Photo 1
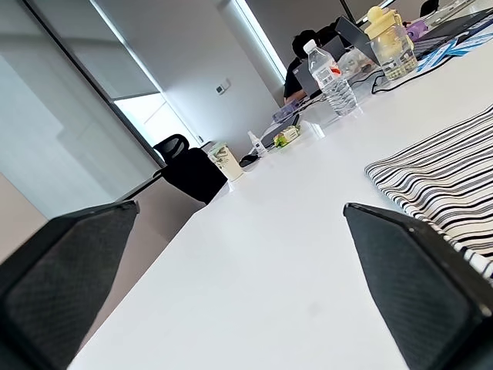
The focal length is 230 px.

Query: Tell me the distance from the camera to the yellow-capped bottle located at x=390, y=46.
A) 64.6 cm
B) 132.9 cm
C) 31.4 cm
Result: A)
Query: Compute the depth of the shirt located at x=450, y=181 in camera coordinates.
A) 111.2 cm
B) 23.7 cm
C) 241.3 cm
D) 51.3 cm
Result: B)
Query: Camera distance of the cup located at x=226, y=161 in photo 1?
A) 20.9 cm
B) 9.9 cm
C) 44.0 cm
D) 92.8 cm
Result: D)
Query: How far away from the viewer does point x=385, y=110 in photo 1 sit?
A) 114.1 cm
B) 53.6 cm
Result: B)
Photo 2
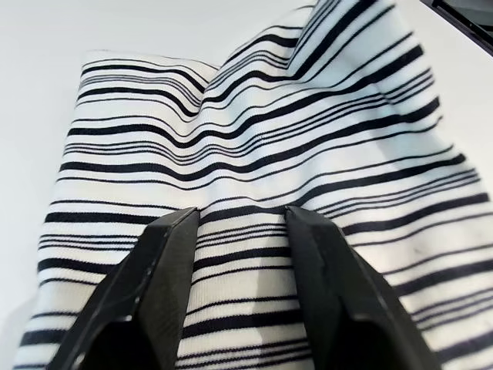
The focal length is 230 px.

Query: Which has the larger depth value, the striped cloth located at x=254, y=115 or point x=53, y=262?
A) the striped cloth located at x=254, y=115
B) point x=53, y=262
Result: A)
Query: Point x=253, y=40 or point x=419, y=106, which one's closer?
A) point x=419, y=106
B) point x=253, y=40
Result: A)
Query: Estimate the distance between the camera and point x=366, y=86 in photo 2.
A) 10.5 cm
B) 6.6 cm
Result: A)
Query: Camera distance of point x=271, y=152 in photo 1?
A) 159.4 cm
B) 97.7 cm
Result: B)
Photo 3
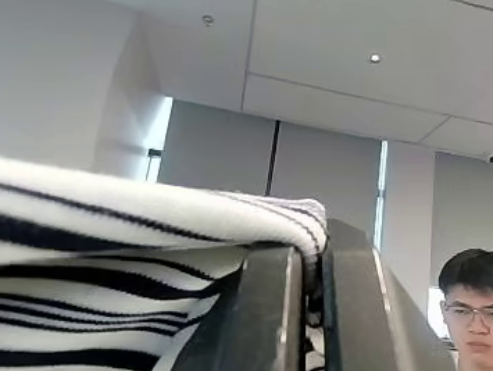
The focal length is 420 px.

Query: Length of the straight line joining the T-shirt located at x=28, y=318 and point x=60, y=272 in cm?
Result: 1.2 cm.
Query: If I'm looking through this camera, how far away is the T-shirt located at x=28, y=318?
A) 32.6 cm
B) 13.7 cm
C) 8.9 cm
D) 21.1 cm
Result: C)
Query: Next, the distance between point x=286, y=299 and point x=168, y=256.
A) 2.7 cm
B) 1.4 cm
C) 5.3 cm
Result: A)
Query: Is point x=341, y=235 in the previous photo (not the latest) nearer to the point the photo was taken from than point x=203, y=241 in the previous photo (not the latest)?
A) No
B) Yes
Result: B)
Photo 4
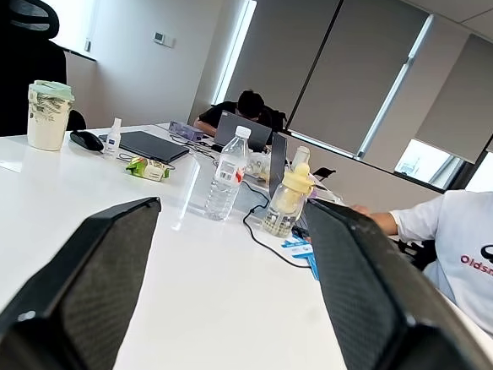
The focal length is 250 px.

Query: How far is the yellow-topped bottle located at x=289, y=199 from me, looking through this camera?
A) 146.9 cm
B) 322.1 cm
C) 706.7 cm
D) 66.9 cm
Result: D)
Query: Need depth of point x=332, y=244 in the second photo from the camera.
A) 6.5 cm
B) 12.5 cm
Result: A)
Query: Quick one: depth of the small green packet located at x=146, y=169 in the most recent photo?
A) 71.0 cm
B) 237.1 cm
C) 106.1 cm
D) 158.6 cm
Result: A)
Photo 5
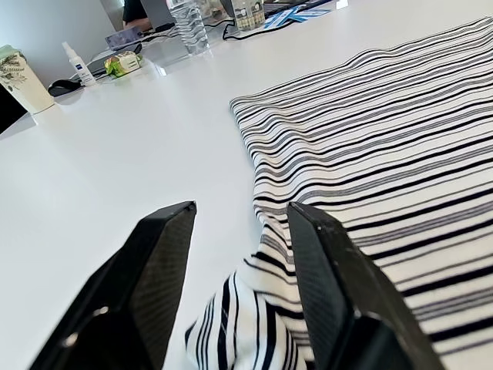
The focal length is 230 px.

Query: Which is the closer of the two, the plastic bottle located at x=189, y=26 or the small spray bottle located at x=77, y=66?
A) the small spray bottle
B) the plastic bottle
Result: B)
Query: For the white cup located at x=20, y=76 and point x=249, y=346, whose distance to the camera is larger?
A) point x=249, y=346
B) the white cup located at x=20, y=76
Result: B)
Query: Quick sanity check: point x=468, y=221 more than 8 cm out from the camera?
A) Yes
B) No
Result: A)
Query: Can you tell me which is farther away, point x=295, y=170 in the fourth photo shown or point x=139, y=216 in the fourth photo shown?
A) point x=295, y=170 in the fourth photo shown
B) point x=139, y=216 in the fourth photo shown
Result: A)
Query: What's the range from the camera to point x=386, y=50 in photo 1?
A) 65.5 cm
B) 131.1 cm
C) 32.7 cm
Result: A)
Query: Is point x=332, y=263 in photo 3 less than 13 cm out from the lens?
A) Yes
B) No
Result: A)
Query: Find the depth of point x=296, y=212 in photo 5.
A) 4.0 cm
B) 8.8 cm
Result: B)
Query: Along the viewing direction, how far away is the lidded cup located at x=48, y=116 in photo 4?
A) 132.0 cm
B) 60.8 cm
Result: B)
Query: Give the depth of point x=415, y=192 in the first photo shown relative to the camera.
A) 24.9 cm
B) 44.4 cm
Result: A)
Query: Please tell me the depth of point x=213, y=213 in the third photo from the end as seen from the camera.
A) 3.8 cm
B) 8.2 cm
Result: B)
